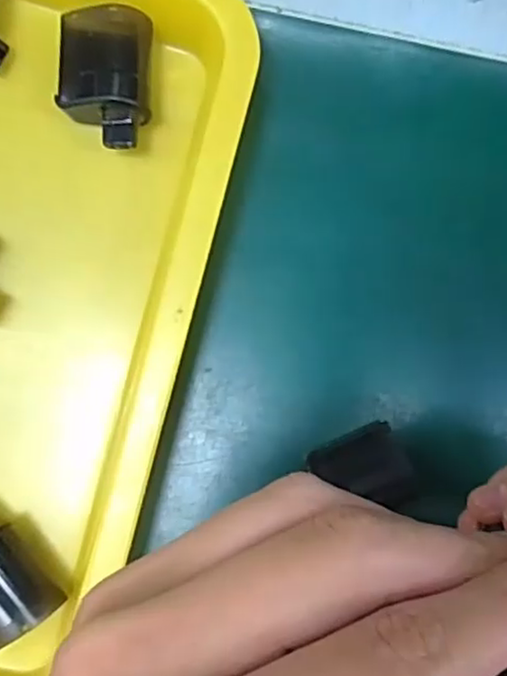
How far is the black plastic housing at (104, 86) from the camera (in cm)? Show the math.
Edge pixels: (112, 4), (107, 148)
Real size ≈ 6.2 cm
Size in pixels = √((112 − 107)² + (148 − 4)²) = 144 px
Focal length ≈ 650 px
Distance = focal length × real size / size in pixels = 650 × 6.2 / 144 = 28.0 cm
